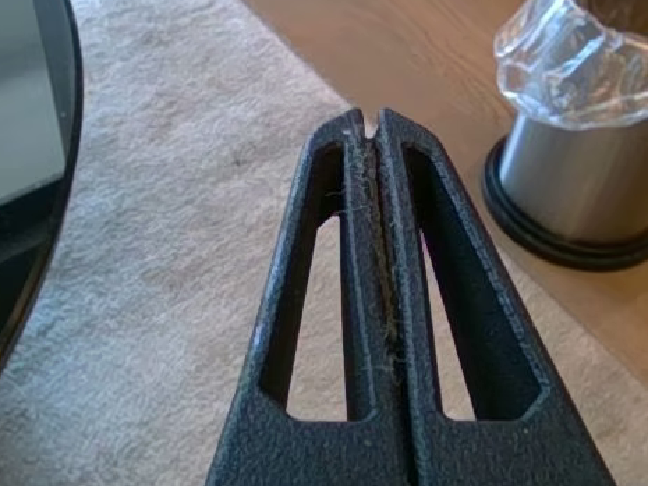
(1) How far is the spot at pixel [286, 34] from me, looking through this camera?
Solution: approx. 132.6 centimeters
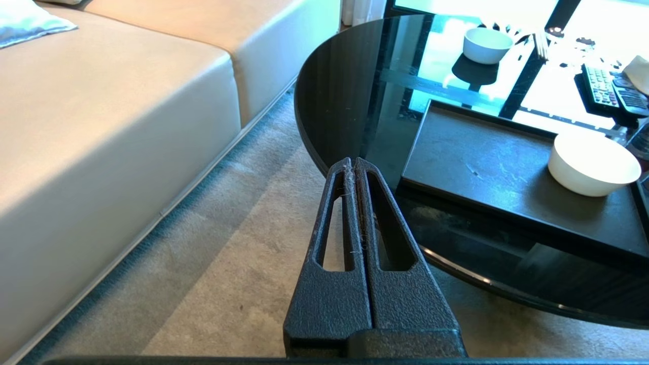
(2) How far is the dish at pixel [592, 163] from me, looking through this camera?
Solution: approx. 53.0 centimeters
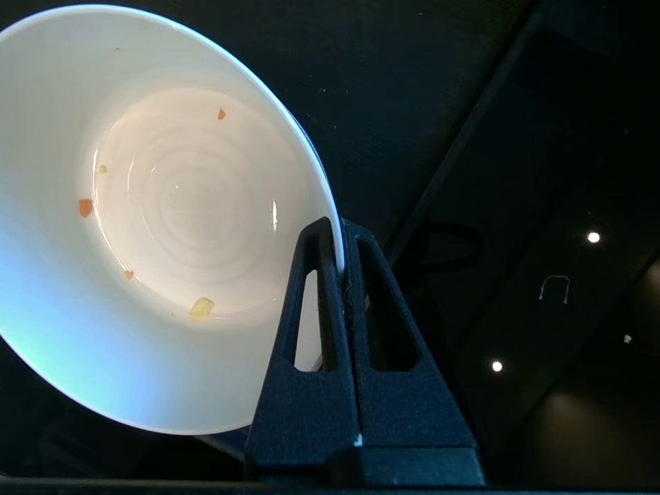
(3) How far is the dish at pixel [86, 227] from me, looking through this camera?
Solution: approx. 16.9 centimeters
